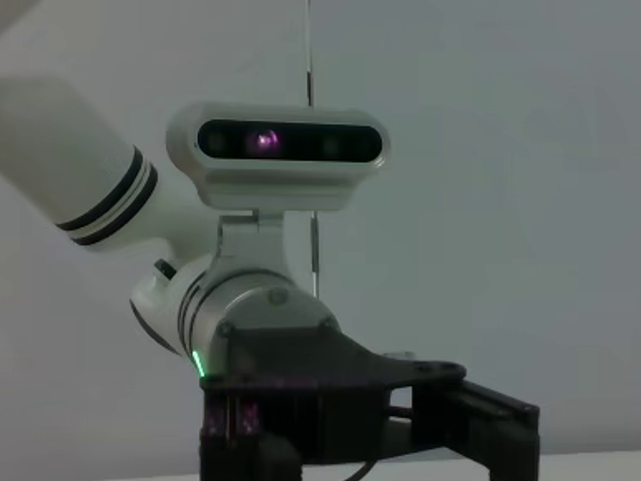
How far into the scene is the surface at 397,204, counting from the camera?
76.8cm
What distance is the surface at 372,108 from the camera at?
75.5cm
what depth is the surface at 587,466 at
73.8cm
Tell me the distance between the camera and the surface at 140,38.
74.5cm
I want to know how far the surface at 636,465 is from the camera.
74.2cm
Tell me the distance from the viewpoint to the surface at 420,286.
77.4cm
